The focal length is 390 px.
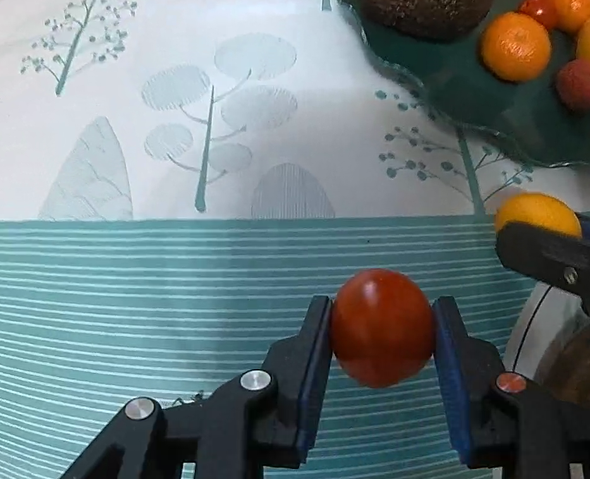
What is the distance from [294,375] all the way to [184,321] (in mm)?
82

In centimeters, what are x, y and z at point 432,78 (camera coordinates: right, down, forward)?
(6.5, -7.9, 16.9)

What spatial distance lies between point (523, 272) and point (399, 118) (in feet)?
0.329

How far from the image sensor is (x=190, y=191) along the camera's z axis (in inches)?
6.65

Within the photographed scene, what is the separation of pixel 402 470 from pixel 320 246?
0.101m

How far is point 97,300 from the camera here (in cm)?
15.5

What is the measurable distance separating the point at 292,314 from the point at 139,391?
74 millimetres

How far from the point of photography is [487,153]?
0.177 meters

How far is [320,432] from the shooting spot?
0.141 m

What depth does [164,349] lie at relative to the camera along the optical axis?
0.492 ft

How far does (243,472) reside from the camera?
5.7 centimetres

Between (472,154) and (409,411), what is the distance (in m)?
0.126

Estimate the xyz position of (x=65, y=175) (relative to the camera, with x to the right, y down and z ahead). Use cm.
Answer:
(-11.8, -2.9, 17.1)

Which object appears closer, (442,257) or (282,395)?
(282,395)

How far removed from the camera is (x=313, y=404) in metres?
0.081

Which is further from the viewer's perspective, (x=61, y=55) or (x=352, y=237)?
(x=61, y=55)

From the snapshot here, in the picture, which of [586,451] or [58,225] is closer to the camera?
[586,451]

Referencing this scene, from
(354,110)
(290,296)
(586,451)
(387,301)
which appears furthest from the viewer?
(354,110)

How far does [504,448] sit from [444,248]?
11.3cm

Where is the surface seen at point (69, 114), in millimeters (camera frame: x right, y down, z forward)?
(-128, -63, 181)

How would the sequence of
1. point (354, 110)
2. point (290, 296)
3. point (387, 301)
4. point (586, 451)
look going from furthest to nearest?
point (354, 110)
point (290, 296)
point (387, 301)
point (586, 451)

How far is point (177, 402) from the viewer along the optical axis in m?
0.144

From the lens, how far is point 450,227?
0.165 metres
